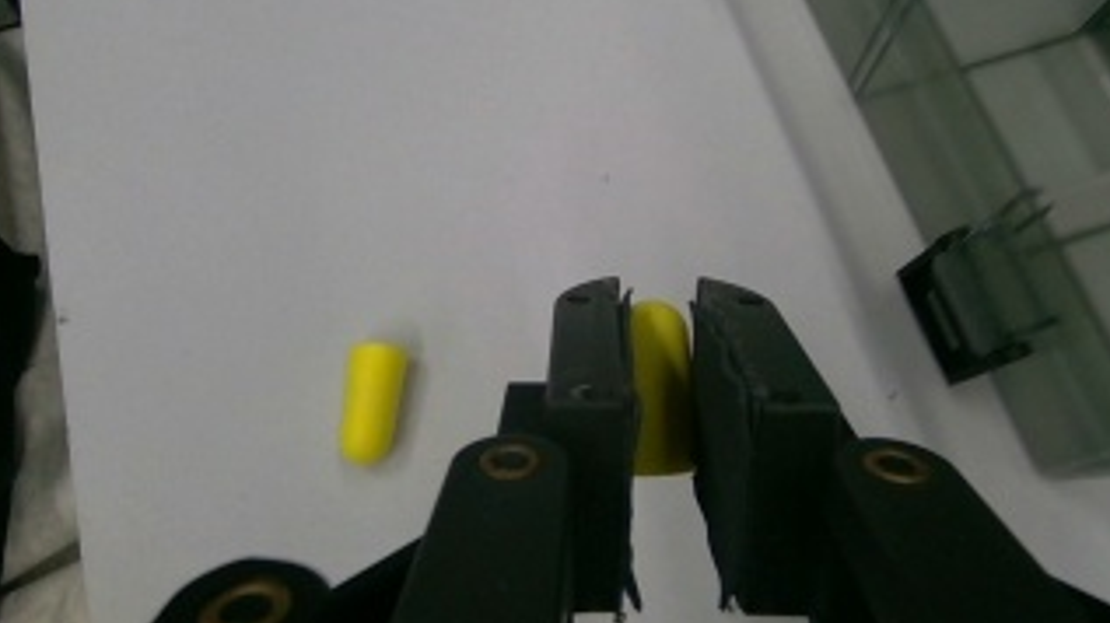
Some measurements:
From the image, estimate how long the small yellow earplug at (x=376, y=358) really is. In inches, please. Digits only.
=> 1.0
